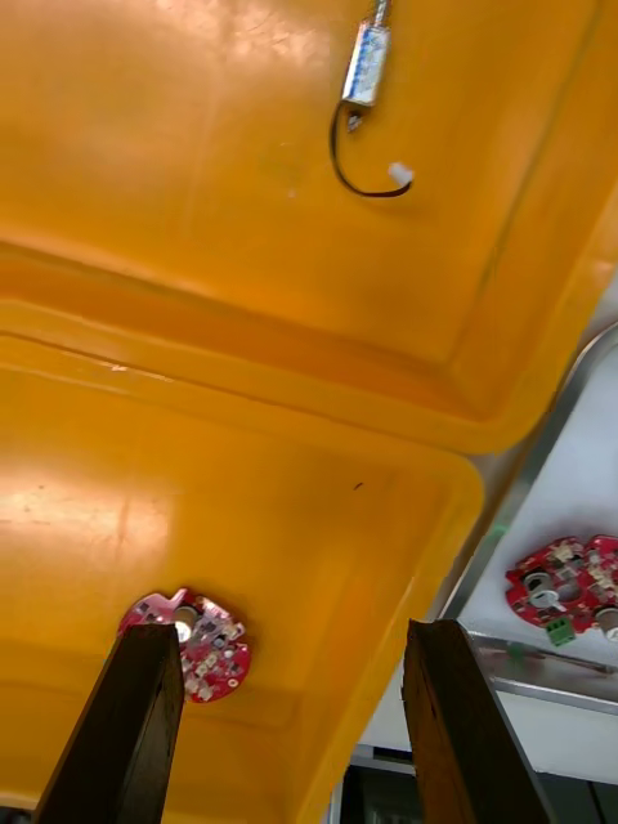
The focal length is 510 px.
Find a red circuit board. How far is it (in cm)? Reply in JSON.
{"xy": [213, 657], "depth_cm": 33.3}
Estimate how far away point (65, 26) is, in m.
0.214
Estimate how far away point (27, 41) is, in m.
0.216
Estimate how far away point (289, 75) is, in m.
0.224
